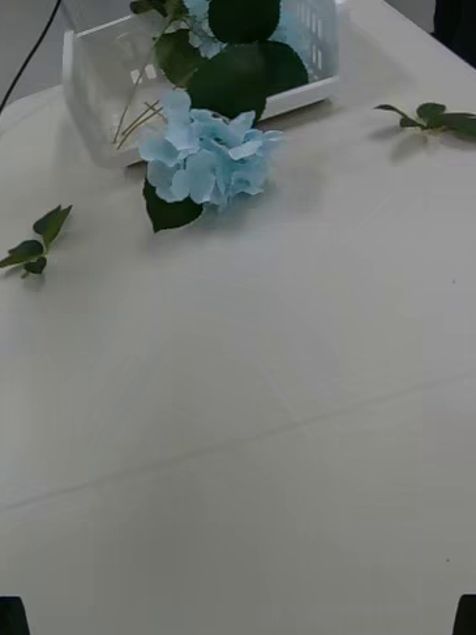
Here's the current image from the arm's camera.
What's the range from the camera to the stray blue flower seen at 201,161?
1: 54.5 cm
2: 107.2 cm
1
10 cm — is the point at 451,514 closer than that to the camera?
1: Yes
2: No
2
Which of the point at 65,618 and the point at 382,333 is the camera farther from?
1: the point at 65,618
2: the point at 382,333
2
Checking: how far is the point at 210,226 from my camera right now?
1: 6.4 cm
2: 13.5 cm
3: 28.4 cm
4: 59.6 cm
4
what is distance of the point at 274,391 to the camera
1: 42.0 cm
2: 21.6 cm
1
the depth at the point at 361,400?
1: 25.0 cm
2: 9.9 cm
3: 39.7 cm
4: 15.8 cm
3
distance camera the point at 76,440
1: 19.8 cm
2: 43.1 cm
3: 4.2 cm
4: 9.1 cm
2
Find the distance between the stray blue flower seen at 201,161 and the point at 361,400.
1: 30.3 cm
2: 14.5 cm
3: 63.3 cm
1
